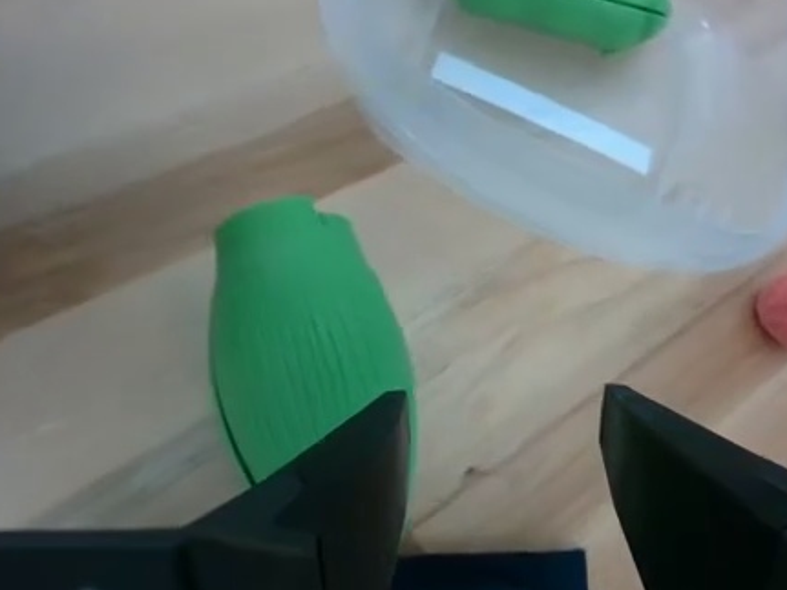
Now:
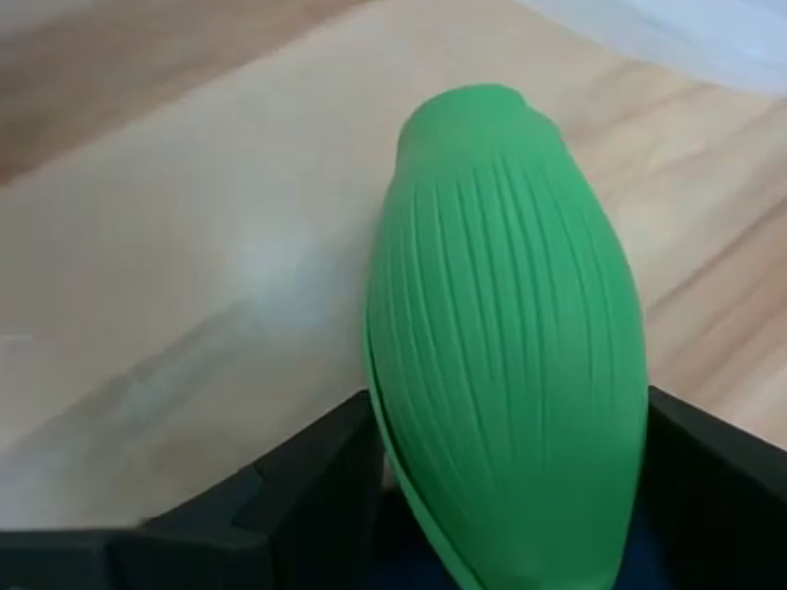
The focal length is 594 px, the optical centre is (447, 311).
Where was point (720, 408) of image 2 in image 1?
[603, 505]
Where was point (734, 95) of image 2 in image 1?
[623, 263]
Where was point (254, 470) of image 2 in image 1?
on the gripper
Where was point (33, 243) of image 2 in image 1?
[86, 350]
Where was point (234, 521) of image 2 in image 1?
on the gripper
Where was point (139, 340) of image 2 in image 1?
[156, 427]
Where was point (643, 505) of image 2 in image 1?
on the gripper
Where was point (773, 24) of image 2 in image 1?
[652, 213]
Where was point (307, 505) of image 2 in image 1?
on the gripper
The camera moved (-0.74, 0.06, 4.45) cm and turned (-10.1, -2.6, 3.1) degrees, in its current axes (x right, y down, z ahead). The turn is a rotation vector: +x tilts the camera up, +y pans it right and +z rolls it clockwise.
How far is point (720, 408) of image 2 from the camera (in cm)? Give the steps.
In image 1: (603, 505)
Lens distortion: small
Corrected for the turn = (603, 505) rotated by (10.1, 2.6, -3.1) degrees = (633, 387)
Disparity in x = 633 - 720 = -87 px
Pixels from centre = 633 - 447 = 186 px
Depth = (focal length * move right - pixels from centre * move ahead) / disparity = (594 * (-0.74) - 186 * 4.45) / (-87) = (-439.56 - 827.7) / (-87) = -1267.26 / (-87) = 14.6 cm
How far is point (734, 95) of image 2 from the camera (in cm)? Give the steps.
In image 1: (623, 263)
Lens distortion: small
Corrected for the turn = (623, 263) rotated by (10.1, 2.6, -3.1) degrees = (653, 143)
Disparity in x = 653 - 734 = -81 px
Pixels from centre = 653 - 447 = 206 px
Depth = (focal length * move right - pixels from centre * move ahead) / disparity = (594 * (-0.74) - 206 * 4.45) / (-81) = (-439.56 - 916.7) / (-81) = -1356.26 / (-81) = 16.7 cm
